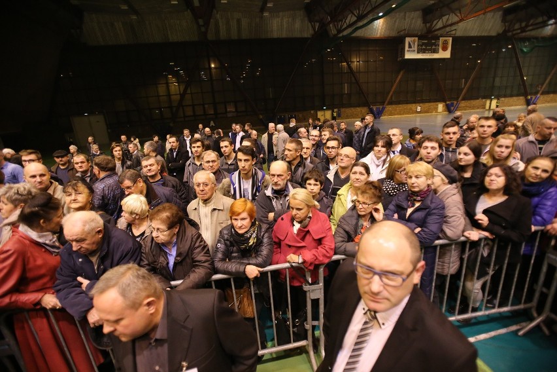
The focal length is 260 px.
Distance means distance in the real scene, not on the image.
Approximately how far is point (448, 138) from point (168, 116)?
1925cm

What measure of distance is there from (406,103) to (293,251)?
25.0 meters

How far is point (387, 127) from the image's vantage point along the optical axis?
17547 millimetres

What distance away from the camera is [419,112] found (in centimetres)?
2383

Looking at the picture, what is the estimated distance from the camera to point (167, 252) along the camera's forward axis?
242 centimetres

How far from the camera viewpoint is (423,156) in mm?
3881

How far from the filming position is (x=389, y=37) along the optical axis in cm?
2106

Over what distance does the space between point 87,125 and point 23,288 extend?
20.7m

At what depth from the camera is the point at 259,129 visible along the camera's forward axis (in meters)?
20.8

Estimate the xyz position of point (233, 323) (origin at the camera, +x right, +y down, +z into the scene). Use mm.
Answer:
(-298, 898, 1696)

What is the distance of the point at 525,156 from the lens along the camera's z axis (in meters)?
4.51

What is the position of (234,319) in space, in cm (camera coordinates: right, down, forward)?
(-29, 89, 172)

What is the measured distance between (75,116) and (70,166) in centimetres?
1668

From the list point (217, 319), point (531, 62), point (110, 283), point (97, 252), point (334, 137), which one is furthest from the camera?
point (531, 62)

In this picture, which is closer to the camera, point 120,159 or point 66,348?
point 66,348

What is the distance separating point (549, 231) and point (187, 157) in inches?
269

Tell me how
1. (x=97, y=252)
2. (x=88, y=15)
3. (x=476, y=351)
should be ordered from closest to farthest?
(x=476, y=351)
(x=97, y=252)
(x=88, y=15)

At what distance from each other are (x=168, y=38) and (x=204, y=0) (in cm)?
698

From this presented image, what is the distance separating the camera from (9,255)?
1.99 m

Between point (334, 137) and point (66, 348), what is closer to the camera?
point (66, 348)

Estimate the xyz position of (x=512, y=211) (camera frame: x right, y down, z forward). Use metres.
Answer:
(2.33, 0.26, 2.58)

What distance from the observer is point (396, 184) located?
3.39 m

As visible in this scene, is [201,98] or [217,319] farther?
[201,98]
